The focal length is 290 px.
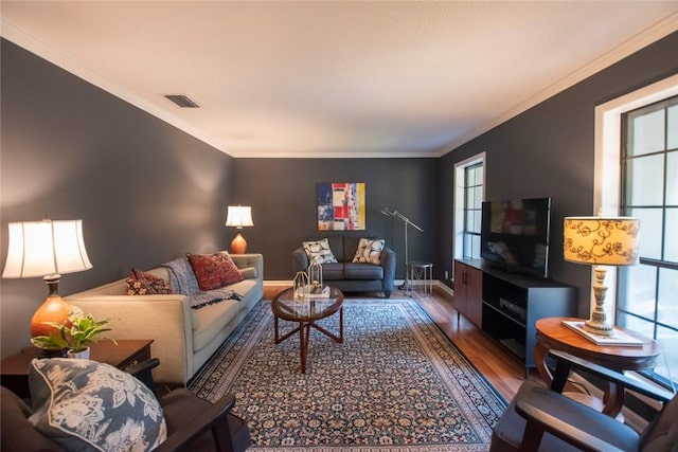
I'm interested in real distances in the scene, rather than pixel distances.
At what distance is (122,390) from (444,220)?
4757mm

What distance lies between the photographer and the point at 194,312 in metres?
2.28

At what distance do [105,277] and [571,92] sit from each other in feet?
13.2

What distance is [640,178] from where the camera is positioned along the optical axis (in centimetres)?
193

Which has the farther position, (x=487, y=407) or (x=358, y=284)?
(x=358, y=284)

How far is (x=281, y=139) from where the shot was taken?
166 inches

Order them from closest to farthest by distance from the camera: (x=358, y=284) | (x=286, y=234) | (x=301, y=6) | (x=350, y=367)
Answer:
(x=301, y=6), (x=350, y=367), (x=358, y=284), (x=286, y=234)

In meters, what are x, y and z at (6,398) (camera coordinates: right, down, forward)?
(-1.06, 0.55, 0.93)

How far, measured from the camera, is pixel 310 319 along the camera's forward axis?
8.04 feet

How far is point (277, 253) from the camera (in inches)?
206

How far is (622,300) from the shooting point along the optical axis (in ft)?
6.72

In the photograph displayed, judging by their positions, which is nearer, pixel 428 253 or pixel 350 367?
pixel 350 367

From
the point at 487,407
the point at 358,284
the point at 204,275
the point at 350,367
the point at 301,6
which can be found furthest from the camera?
the point at 358,284

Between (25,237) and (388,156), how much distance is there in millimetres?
4655

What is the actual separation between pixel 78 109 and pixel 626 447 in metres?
3.65

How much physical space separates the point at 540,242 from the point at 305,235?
3.62m

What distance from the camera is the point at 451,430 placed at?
175 centimetres

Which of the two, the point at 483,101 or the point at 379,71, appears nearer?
the point at 379,71

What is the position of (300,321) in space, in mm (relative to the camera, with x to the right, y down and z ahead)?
(-320, 790, 2412)

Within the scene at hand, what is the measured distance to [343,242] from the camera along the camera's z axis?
5031 millimetres

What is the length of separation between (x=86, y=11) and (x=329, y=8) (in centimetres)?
130

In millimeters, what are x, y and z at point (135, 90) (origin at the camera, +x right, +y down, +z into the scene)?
(-1791, -1191, 2559)

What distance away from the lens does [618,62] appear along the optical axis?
191cm
